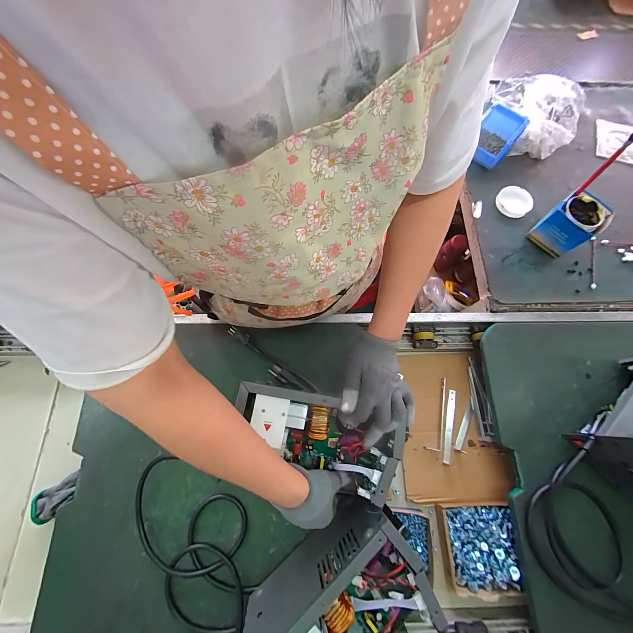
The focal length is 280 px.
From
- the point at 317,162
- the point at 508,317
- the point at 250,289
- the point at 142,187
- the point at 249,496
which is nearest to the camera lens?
the point at 142,187

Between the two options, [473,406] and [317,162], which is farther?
[473,406]

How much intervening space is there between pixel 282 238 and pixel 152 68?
115 millimetres

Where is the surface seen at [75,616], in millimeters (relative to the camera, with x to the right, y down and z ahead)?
(-389, 484, 456)

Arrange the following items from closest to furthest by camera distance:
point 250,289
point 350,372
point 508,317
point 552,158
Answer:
point 250,289 < point 350,372 < point 508,317 < point 552,158

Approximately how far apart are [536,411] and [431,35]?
68.1 cm

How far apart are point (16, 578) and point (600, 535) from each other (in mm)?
1096

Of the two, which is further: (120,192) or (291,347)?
(291,347)

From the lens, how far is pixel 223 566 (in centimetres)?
47.7

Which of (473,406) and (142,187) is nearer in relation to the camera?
(142,187)

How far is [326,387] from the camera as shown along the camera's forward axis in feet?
1.864

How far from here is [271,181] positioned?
18.0 centimetres

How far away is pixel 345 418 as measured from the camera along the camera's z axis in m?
0.420

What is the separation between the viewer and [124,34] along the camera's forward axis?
0.121m

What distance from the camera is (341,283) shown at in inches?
12.58

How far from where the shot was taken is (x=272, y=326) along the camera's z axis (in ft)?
1.543

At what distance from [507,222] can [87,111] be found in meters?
0.854

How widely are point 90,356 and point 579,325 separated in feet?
2.923

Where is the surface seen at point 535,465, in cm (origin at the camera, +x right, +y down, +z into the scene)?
(43.6, 29.6, 56.2)

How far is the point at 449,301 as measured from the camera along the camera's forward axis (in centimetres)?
102.5

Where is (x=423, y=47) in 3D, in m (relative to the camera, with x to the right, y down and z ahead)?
(0.068, -0.171, 0.180)

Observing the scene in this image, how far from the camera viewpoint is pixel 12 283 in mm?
159

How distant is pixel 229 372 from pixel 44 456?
455mm
